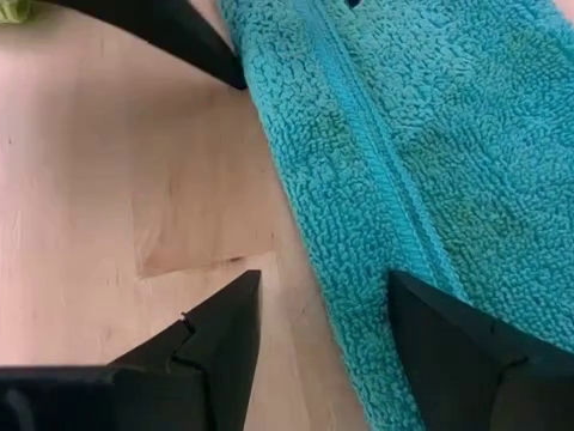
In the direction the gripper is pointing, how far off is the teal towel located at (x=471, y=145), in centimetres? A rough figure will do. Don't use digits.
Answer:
three centimetres
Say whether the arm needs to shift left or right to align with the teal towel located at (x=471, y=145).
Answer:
right
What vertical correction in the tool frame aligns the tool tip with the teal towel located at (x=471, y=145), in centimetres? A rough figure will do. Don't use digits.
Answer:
up four centimetres
